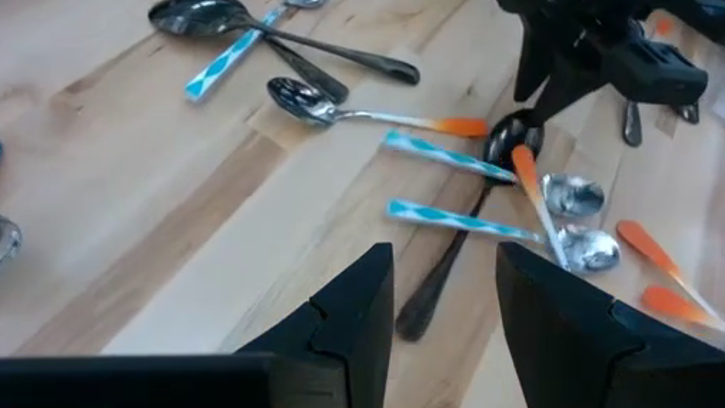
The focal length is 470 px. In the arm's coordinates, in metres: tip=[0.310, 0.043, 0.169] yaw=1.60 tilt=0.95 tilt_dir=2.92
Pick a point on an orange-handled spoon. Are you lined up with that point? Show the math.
Orange-handled spoon: pixel (632, 234)
Spot straight below the gripper: (317, 380)
Gap right in the image ≈ 0.242 m
Gap up in the image ≈ 0.120 m
Image right, in the arm's axes = (cos(yaw), sin(yaw)) = (cos(1.60), sin(1.60)) = (-0.029, 1.000)
Image up, in the arm's axes = (-sin(yaw), cos(yaw)) = (-1.000, -0.029)
Move = gap right × image right + gap up × image up = 0.242 × (-0.029, 1.000) + 0.120 × (-1.000, -0.029) = (-0.127, 0.239) m
Goal = tip + move = (0.310, 0.043) + (-0.127, 0.239) = (0.183, 0.282) m
Length of the move = √((-0.127)² + 0.239²) = 0.271 m
Lined up (within 0.02 m)? 0.271 ≥ 0.02, so no
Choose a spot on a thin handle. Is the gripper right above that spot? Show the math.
Thin handle: pixel (308, 70)
Spot straight below the gripper: (317, 380)
Gap right in the image ≈ -0.030 m
Gap up in the image ≈ 0.214 m
Image right, in the arm's axes = (cos(yaw), sin(yaw)) = (cos(1.60), sin(1.60)) = (-0.029, 1.000)
Image up, in the arm's axes = (-sin(yaw), cos(yaw)) = (-1.000, -0.029)
Move = gap right × image right + gap up × image up = -0.030 × (-0.029, 1.000) + 0.214 × (-1.000, -0.029) = (-0.213, -0.036) m
Goal = tip + move = (0.310, 0.043) + (-0.213, -0.036) = (0.097, 0.007) m
Length of the move = √((-0.213)² + (-0.036)²) = 0.216 m
Lined up (within 0.02 m)? 0.216 ≥ 0.02, so no
